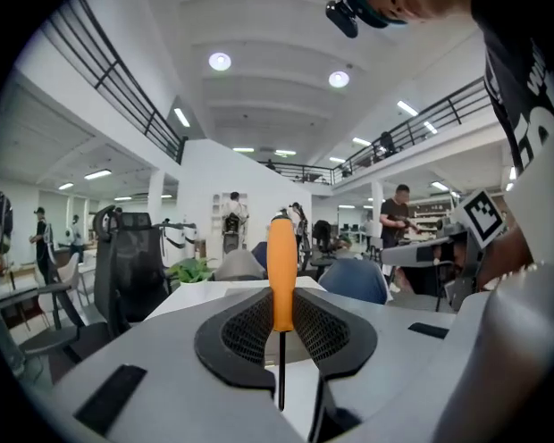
distance camera to the spot at pixel (278, 116) = 16.8 feet
distance between the spot at pixel (247, 188) and the spot at pixel (278, 116) = 13.6 feet
range the spot at pixel (319, 106) to the spot at pixel (381, 146) = 10.1 feet
the spot at pixel (276, 155) z distance from camera = 25.7 feet
camera range to the spot at pixel (208, 237) = 10.3 feet
